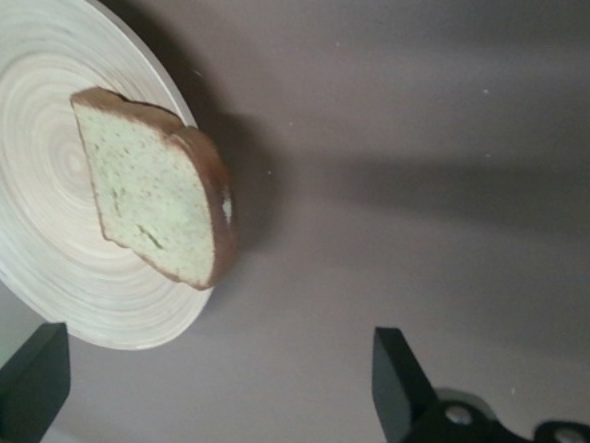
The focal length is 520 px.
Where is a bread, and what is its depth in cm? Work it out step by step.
Position in the image: (159, 176)
Endpoints: (141, 105), (184, 282)
Apparent size = √((184 - 141)² + (282 - 105)²) = 182 px
True size ≈ 11.3 cm
Depth = focal length × true size / apparent size = 520 × 11.3 / 182 = 32.3 cm
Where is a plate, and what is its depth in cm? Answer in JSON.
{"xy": [14, 42], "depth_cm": 37.7}
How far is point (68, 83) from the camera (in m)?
0.38
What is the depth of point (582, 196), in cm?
25.4
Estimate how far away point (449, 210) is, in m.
0.29
